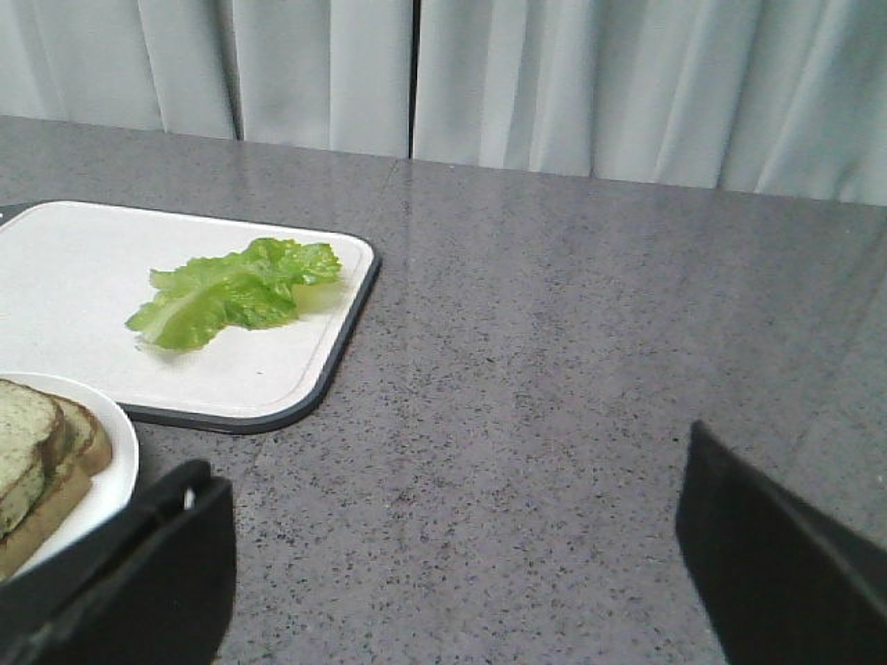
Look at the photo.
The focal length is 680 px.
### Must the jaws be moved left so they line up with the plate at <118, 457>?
yes

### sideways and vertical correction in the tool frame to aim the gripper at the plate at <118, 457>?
16.7 centimetres to the left, then 11.9 centimetres down

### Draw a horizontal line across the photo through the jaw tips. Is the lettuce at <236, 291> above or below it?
above

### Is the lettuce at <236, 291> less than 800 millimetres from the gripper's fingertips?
yes

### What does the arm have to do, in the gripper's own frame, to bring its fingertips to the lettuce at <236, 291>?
14.8 centimetres to the left, then 8.1 centimetres down, then 35.5 centimetres forward

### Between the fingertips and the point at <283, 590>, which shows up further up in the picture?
the fingertips

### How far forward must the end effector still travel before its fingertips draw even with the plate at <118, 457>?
20.3 centimetres

